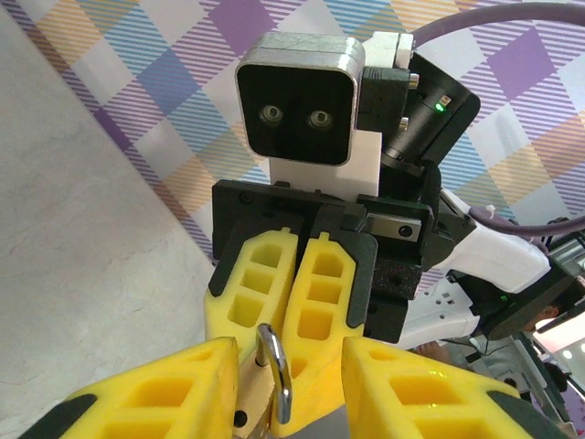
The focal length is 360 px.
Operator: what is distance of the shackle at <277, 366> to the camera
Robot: roughly 10.1 cm
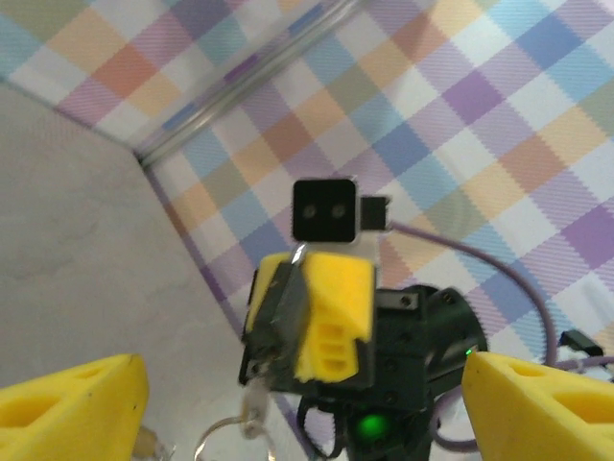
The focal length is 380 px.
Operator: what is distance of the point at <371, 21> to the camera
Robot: roughly 83.7 cm
